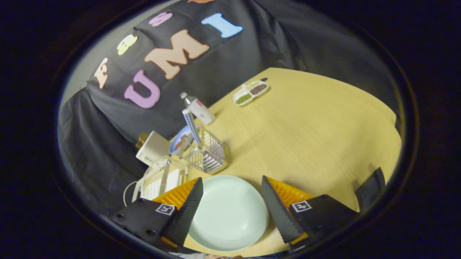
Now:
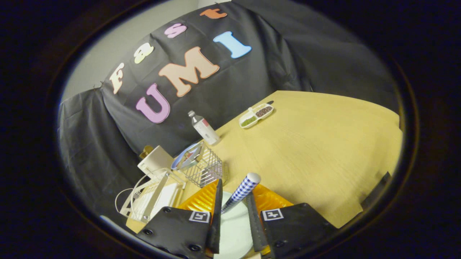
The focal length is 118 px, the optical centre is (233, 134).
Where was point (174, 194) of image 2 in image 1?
[179, 180]
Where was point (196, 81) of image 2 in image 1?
[184, 62]
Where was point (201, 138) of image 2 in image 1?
[195, 118]
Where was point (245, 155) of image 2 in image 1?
[244, 134]
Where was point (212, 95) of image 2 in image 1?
[202, 74]
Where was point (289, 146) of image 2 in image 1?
[287, 127]
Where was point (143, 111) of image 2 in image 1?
[132, 98]
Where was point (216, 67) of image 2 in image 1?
[206, 47]
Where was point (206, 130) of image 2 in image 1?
[200, 110]
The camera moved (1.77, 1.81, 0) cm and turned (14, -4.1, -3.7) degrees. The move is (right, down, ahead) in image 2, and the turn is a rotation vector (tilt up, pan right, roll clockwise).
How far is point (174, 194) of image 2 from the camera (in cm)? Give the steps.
In image 1: (179, 180)
Lens distortion: too large to triangulate
Estimated depth ~ 31.1 cm
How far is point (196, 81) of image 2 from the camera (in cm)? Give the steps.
In image 1: (184, 62)
Lens distortion: too large to triangulate
Estimated depth ~ 72.0 cm
